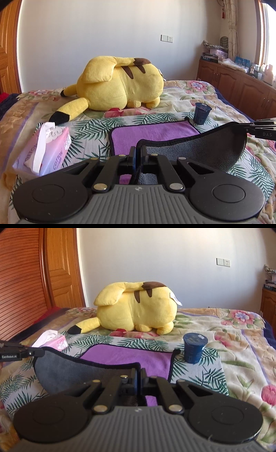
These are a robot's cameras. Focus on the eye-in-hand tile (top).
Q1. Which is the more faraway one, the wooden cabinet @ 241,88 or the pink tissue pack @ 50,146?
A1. the wooden cabinet

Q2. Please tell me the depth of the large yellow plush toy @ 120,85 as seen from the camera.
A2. approximately 19.4 inches

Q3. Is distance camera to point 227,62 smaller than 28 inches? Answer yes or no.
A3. no

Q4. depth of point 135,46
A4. approximately 52.2 inches

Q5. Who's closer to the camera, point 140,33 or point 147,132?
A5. point 147,132

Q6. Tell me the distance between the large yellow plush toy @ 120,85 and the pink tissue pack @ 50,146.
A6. approximately 13.9 inches

